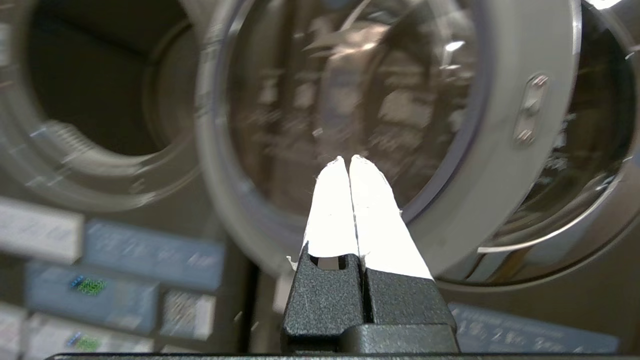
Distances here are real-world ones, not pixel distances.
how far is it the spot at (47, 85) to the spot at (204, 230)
21.0 inches or so.

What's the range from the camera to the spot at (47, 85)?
Approximately 29.6 inches.

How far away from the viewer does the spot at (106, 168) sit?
It's 25.8 inches away.

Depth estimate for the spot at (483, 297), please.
21.2 inches.

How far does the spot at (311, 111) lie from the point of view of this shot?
Close to 21.7 inches.

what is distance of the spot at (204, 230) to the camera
It's roughly 24.6 inches from the lens.

